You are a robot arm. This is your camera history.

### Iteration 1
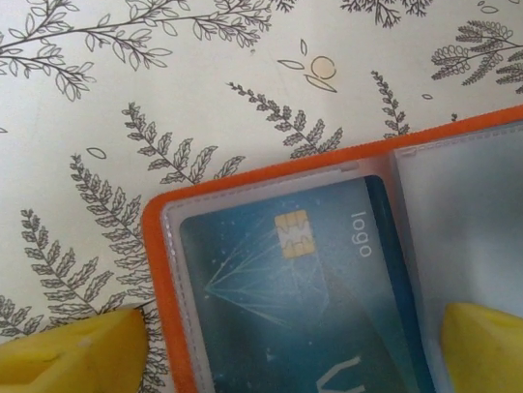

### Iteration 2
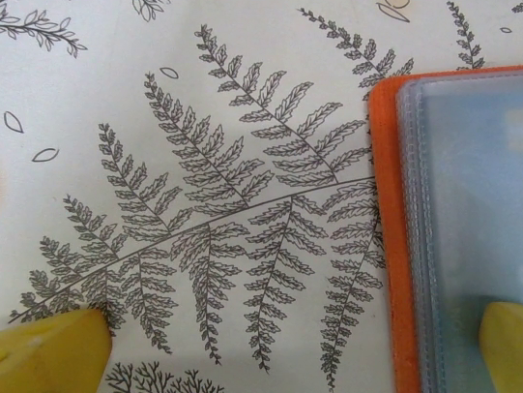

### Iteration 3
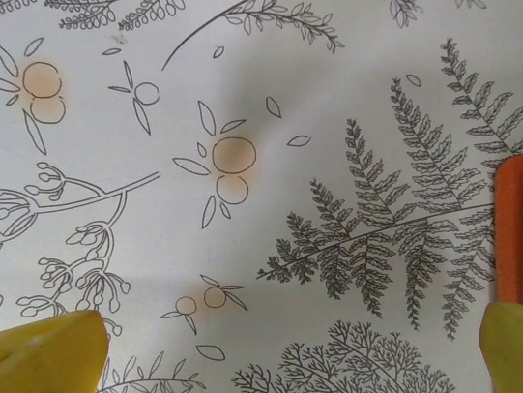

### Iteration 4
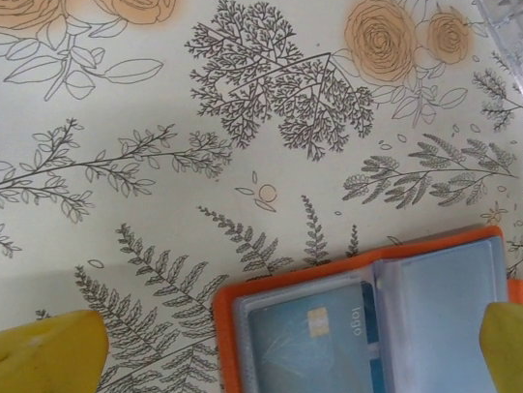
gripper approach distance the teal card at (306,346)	3.7 centimeters.
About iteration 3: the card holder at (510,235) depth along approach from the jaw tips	3.0 centimeters.
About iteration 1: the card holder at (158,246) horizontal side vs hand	Left.
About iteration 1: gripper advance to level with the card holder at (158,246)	1.0 centimeters.
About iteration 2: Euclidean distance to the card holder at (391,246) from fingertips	3.3 centimeters.
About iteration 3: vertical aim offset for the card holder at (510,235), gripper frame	Up: 0.7 centimeters.
